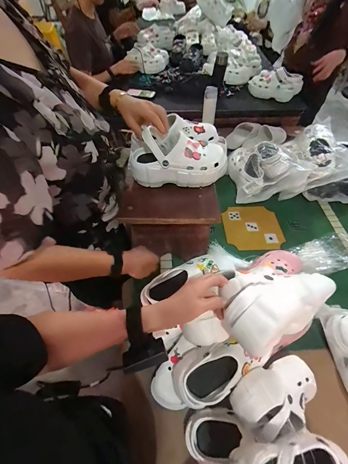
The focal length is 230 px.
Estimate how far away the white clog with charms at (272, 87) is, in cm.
131.4
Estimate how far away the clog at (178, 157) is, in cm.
63.0
